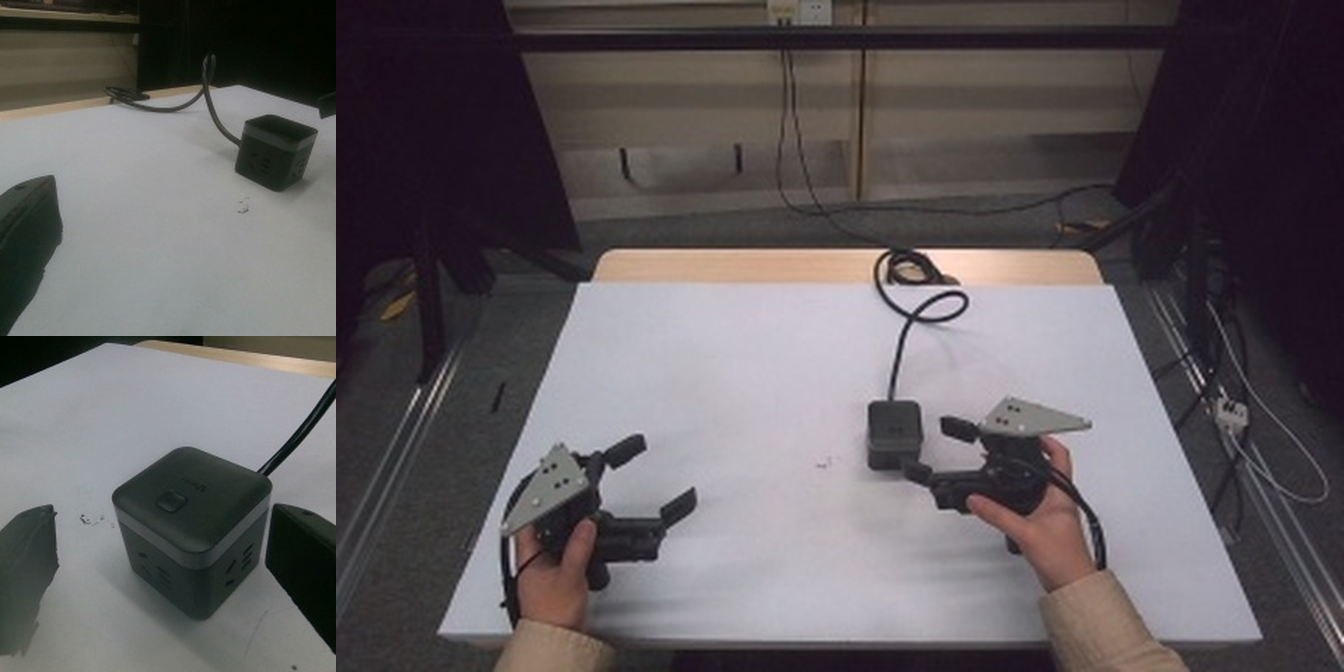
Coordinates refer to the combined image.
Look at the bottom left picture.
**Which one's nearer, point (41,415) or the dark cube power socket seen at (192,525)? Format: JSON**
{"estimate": "dark cube power socket seen at (192,525)"}

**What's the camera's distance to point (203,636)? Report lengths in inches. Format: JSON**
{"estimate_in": 6.0}

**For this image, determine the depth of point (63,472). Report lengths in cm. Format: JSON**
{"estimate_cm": 26.7}

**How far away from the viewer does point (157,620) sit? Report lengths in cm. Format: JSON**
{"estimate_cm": 15.9}

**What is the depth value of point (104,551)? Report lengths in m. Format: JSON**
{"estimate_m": 0.197}

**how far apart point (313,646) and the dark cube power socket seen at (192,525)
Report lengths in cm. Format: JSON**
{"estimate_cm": 8.1}

